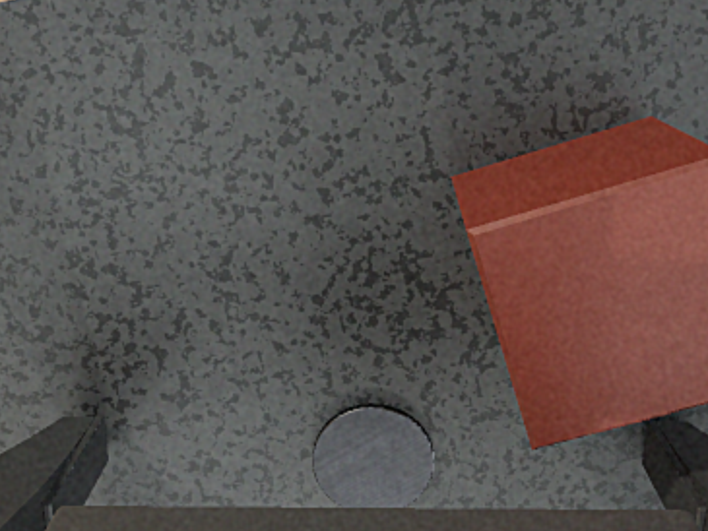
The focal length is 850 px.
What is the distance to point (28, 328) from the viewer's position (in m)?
0.17

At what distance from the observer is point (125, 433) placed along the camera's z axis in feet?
0.56

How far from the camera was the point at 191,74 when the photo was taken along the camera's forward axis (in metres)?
0.15

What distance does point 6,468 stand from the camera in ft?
0.49

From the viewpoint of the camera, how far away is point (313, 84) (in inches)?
5.84
